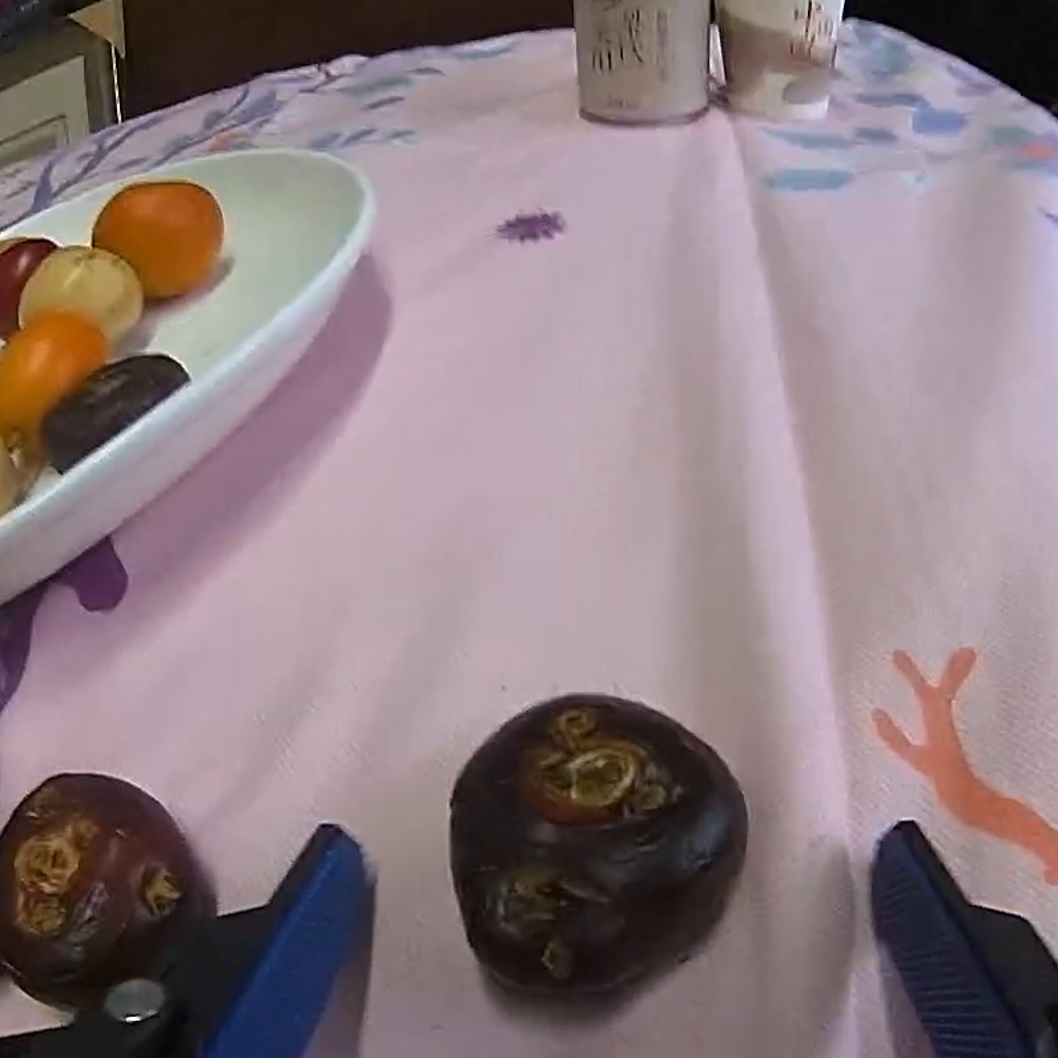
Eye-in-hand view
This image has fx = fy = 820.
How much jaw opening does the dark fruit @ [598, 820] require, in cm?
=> 3.9 centimeters
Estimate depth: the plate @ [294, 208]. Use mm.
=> 242 millimeters
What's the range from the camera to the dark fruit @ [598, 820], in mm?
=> 102 millimeters
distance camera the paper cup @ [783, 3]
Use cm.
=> 29.4 centimeters
